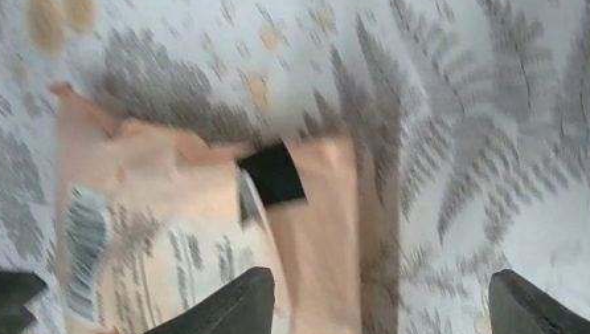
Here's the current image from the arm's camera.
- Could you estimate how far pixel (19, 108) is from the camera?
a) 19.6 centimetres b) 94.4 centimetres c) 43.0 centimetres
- c)
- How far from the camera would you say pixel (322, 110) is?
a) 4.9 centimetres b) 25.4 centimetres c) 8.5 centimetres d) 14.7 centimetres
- b)
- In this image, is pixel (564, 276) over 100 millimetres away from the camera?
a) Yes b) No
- a)
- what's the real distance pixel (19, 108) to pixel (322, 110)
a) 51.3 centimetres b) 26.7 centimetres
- b)
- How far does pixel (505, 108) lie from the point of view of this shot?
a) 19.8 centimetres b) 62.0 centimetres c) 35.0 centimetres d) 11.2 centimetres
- a)
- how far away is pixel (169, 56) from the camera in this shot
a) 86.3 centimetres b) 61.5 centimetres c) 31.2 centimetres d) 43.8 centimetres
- c)
